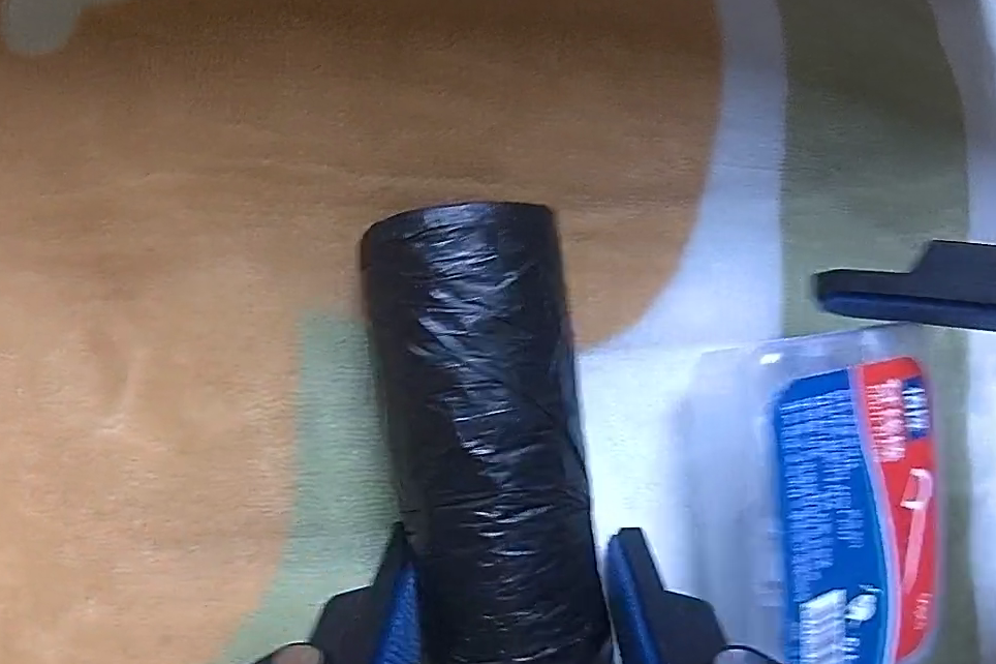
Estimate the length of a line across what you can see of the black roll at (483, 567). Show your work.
Actual span ≈ 2.9 cm
Endpoints: (418, 576), (595, 552)
Span in the image = sqrt((595 - 418)^2 + (576 - 552)^2) = 179 px
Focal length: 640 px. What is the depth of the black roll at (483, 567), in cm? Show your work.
Distance from the camera = focal length * actual span / span in the image = 640 * 2.9 / 179 = 10.4 cm
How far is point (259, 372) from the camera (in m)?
0.110
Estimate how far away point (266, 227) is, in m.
0.107
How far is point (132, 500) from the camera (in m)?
0.102
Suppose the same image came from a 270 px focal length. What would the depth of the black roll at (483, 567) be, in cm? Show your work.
Distance from the camera = focal length * actual span / span in the image = 270 * 2.9 / 179 = 4.4 cm
